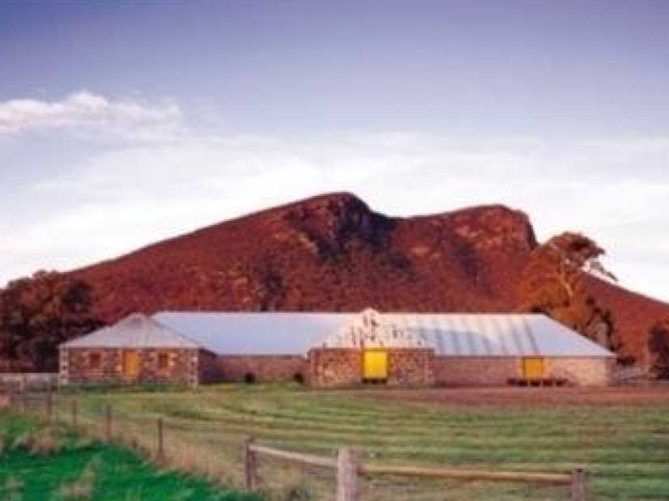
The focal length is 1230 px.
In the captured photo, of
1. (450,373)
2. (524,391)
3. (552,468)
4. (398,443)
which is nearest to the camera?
(552,468)

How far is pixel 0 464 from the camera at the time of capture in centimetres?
2529

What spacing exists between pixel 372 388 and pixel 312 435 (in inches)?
1188

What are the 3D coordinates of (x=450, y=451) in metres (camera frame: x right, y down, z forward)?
(2.61, 4.51, 27.65)

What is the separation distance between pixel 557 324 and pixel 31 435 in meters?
52.1

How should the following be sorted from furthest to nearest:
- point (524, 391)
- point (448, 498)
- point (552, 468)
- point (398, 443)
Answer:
1. point (524, 391)
2. point (398, 443)
3. point (552, 468)
4. point (448, 498)

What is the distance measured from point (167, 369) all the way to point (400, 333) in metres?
13.1

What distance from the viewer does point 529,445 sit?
95.6 feet

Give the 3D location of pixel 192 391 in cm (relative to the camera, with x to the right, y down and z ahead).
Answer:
(-667, 662, 5774)

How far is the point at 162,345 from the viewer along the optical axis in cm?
6714

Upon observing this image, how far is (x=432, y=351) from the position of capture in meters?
68.3

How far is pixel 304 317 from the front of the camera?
76857 millimetres

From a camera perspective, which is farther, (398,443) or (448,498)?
(398,443)

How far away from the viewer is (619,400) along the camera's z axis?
49.2m

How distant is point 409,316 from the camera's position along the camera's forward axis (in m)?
76.1

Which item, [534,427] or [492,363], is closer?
[534,427]

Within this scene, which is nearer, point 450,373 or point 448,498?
point 448,498

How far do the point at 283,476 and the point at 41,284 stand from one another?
60403 mm

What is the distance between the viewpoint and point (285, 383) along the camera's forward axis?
66.7 metres

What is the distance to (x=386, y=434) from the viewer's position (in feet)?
108

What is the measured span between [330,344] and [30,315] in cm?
2114

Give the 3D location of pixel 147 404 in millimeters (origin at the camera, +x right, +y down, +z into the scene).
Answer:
(-7093, 5822, 46522)

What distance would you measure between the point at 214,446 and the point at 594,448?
8.94 m
